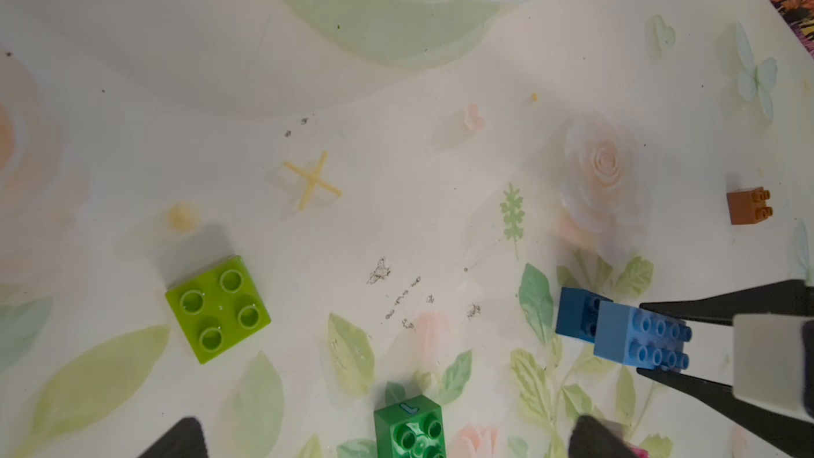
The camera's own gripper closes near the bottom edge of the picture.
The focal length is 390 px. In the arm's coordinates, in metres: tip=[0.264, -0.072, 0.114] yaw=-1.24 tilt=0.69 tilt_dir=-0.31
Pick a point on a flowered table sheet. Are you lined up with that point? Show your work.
Flowered table sheet: at (88, 172)
Where the gripper would land if lowered vertically: (293, 342)
Offset right in the picture: about -0.086 m
Offset up in the picture: about 0.074 m
Picture right, in the arm's axes = (cos(yaw), sin(yaw)) = (cos(-1.24), sin(-1.24)) = (0.325, -0.946)
Picture up, in the arm's axes = (-sin(yaw), cos(yaw)) = (0.946, 0.325)
Move = offset right * picture right + offset up * picture up = -0.086 * (0.325, -0.946) + 0.074 * (0.946, 0.325) = (0.042, 0.105) m
Target = tip + move = (0.264, -0.072) + (0.042, 0.105) = (0.306, 0.033) m
Length of the move = sqrt(0.042^2 + 0.105^2) = 0.113 m
Lined up (within 0.02 m)? 0.113 >= 0.02, so no
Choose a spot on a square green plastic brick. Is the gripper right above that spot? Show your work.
Square green plastic brick: at (410, 447)
Where the gripper would land if lowered vertically: (293, 342)
Offset right in the picture: about 0.055 m
Offset up in the picture: about -0.050 m
Picture right, in the arm's axes = (cos(yaw), sin(yaw)) = (cos(-1.24), sin(-1.24)) = (0.325, -0.946)
Picture up, in the arm's axes = (-sin(yaw), cos(yaw)) = (0.946, 0.325)
Move = offset right * picture right + offset up * picture up = 0.055 * (0.325, -0.946) + (-0.050) * (0.946, 0.325) = (-0.029, -0.068) m
Target = tip + move = (0.264, -0.072) + (-0.029, -0.068) = (0.235, -0.140) m
Length of the move = sqrt((-0.029)^2 + (-0.068)^2) = 0.074 m
Lined up (within 0.02 m)? 0.074 >= 0.02, so no
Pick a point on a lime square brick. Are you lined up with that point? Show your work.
Lime square brick: at (216, 308)
Where the gripper would land if lowered vertically: (293, 342)
Offset right in the picture: about -0.036 m
Offset up in the picture: about 0.021 m
Picture right, in the arm's axes = (cos(yaw), sin(yaw)) = (cos(-1.24), sin(-1.24)) = (0.325, -0.946)
Picture up, in the arm's axes = (-sin(yaw), cos(yaw)) = (0.946, 0.325)
Move = offset right * picture right + offset up * picture up = -0.036 * (0.325, -0.946) + 0.021 * (0.946, 0.325) = (0.008, 0.041) m
Target = tip + move = (0.264, -0.072) + (0.008, 0.041) = (0.272, -0.031) m
Length of the move = sqrt(0.008^2 + 0.041^2) = 0.042 m
Lined up (within 0.02 m)? 0.042 >= 0.02, so no
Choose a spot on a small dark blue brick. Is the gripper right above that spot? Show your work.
Small dark blue brick: at (575, 314)
Where the gripper would land if lowered vertically: (293, 342)
Offset right in the picture: about 0.193 m
Offset up in the picture: about 0.001 m
Picture right, in the arm's axes = (cos(yaw), sin(yaw)) = (cos(-1.24), sin(-1.24)) = (0.325, -0.946)
Picture up, in the arm's axes = (-sin(yaw), cos(yaw)) = (0.946, 0.325)
Move = offset right * picture right + offset up * picture up = 0.193 * (0.325, -0.946) + 0.001 * (0.946, 0.325) = (0.064, -0.182) m
Target = tip + move = (0.264, -0.072) + (0.064, -0.182) = (0.328, -0.254) m
Length of the move = sqrt(0.064^2 + (-0.182)^2) = 0.193 m
Lined up (within 0.02 m)? 0.193 >= 0.02, so no
